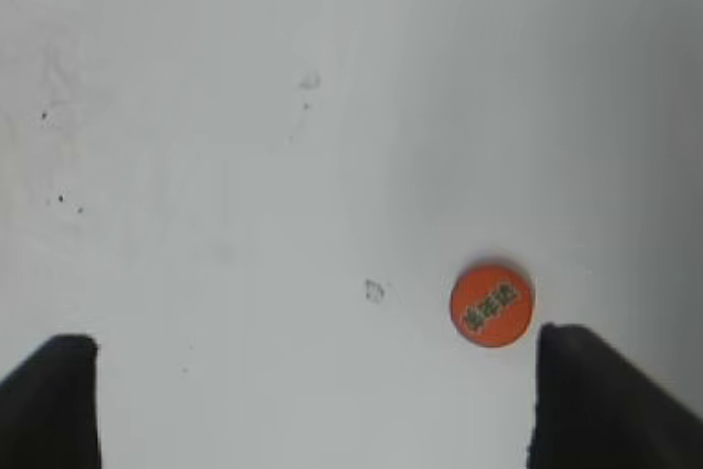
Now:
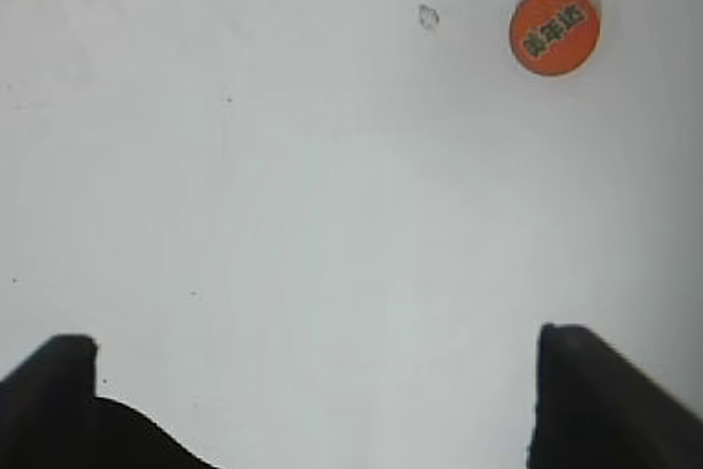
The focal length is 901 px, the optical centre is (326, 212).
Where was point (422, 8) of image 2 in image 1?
[367, 283]
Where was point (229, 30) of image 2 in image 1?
[185, 303]
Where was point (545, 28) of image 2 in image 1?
[482, 305]
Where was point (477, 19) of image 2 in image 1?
[419, 292]
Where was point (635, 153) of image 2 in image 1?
hidden
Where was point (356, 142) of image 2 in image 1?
[308, 410]
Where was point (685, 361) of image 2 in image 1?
out of view
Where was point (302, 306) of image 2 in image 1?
out of view
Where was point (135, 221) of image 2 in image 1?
out of view
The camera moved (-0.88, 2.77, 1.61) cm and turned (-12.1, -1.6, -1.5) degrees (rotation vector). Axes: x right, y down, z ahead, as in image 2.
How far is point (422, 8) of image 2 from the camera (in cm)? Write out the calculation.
In image 1: (367, 283)
Lens distortion: small
With the camera's turn undone = (367, 283) rotated by (12.1, 1.6, 1.5) degrees = (393, 93)
Parallax in y = 93 − 8 = 85 px
Pixels from centre = 93 − 212 = -119 px
Depth = (focal length × move down − pixels from centre × move ahead) ÷ parallax = (901 × 2.77 − (-119) × 1.61) ÷ 85 = (2495.77 − (-191.59)) ÷ 85 = 2687.36 ÷ 85 = 31.6 cm
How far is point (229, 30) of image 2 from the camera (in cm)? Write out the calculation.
In image 1: (185, 303)
Lens distortion: small
With the camera's turn undone = (185, 303) rotated by (12.1, 1.6, 1.5) degrees = (211, 109)
Parallax in y = 109 − 30 = 79 px
Pixels from centre = 109 − 212 = -103 px
Depth = (focal length × move down − pixels from centre × move ahead) ÷ parallax = (901 × 2.77 − (-103) × 1.61) ÷ 79 = (2495.77 − (-165.83)) ÷ 79 = 2661.6 ÷ 79 = 33.7 cm
